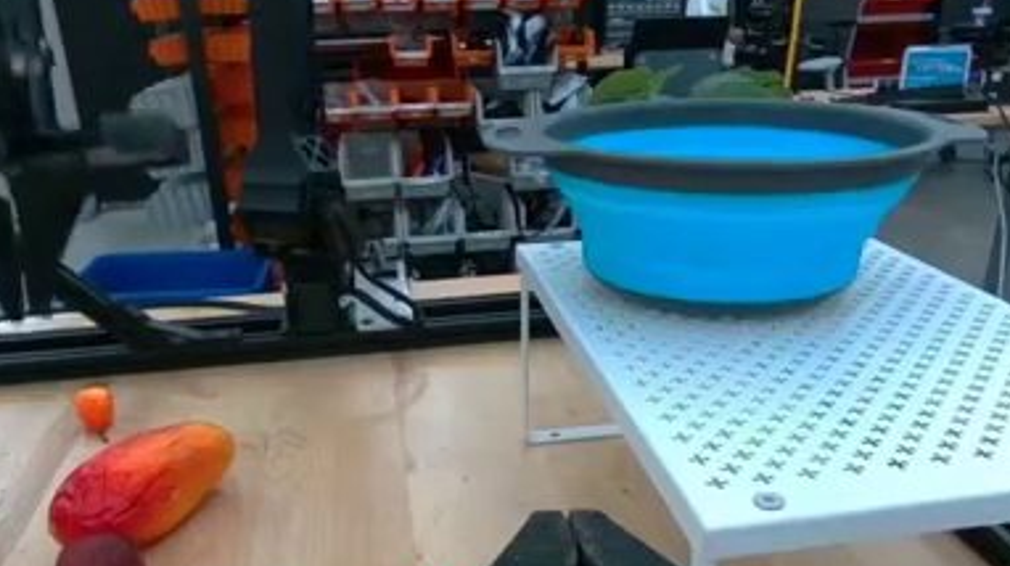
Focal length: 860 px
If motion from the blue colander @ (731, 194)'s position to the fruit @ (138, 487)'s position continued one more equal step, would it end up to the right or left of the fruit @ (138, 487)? left
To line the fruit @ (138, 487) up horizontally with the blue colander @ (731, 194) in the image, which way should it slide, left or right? right
